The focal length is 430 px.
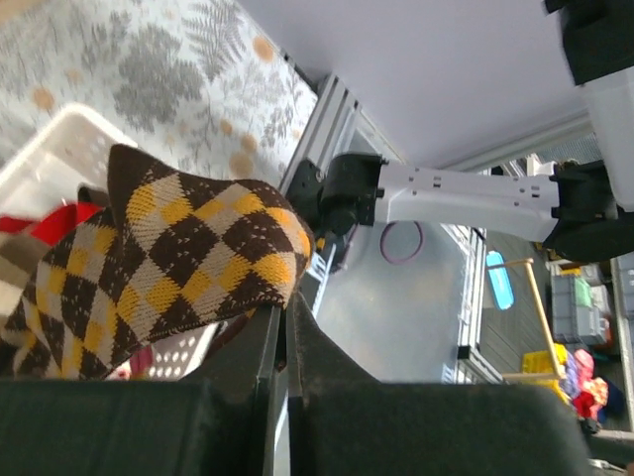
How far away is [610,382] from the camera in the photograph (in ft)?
11.292

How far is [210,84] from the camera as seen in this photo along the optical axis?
56.7 centimetres

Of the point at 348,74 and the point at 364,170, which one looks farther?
the point at 348,74

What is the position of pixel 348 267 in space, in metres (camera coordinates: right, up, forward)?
(0.048, -0.047, 0.682)

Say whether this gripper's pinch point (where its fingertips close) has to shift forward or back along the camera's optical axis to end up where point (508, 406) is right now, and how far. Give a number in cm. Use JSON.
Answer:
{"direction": "back", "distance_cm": 11.5}

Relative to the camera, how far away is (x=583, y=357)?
10.487 feet

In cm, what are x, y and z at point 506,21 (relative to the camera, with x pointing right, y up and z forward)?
(27.9, 32.0, 64.7)

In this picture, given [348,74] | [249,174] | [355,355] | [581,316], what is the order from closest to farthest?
[249,174], [355,355], [348,74], [581,316]

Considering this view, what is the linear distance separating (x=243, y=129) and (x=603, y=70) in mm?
415

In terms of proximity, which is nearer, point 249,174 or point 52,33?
point 52,33

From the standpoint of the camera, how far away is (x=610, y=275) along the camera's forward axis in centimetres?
392.0

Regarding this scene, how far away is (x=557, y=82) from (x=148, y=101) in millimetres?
623

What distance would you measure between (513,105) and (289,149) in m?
0.402

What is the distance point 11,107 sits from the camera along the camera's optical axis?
0.381 metres

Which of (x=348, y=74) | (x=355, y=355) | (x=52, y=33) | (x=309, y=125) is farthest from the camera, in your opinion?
(x=348, y=74)

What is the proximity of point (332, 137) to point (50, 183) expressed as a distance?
461 mm

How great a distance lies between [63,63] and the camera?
42.7 cm

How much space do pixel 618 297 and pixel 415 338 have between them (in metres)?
3.802

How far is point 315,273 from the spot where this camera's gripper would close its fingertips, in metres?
0.477

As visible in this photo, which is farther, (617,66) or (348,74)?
(348,74)

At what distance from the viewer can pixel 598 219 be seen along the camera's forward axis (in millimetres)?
446

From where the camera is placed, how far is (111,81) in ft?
1.517

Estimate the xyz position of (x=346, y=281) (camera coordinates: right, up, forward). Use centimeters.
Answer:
(4.4, -6.8, 67.2)

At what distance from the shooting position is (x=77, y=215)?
1.084 ft

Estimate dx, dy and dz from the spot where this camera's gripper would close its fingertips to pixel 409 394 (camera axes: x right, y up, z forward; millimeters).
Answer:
(19, 8, -115)

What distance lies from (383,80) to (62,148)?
563 mm

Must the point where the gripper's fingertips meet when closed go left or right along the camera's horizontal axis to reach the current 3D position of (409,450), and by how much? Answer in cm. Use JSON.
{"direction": "right", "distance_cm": 1.8}
